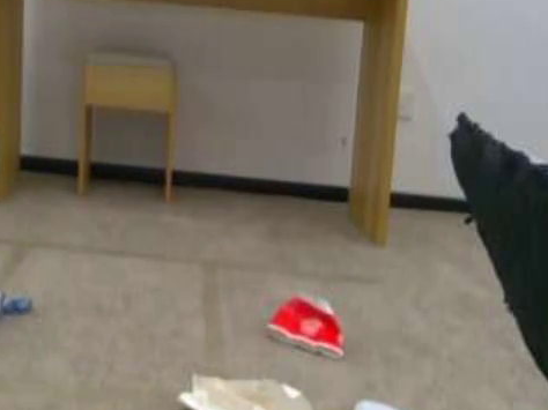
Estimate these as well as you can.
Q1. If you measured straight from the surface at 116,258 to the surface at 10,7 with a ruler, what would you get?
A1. 0.89 m

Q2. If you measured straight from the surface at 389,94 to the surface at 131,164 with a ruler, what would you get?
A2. 1.03 m

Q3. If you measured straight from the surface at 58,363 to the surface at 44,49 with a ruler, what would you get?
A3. 1.41 m

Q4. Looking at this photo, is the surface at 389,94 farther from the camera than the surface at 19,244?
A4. yep

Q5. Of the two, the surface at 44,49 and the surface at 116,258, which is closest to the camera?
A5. the surface at 116,258

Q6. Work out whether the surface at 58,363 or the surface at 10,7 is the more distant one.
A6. the surface at 10,7

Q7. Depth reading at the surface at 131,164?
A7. 2.25 m

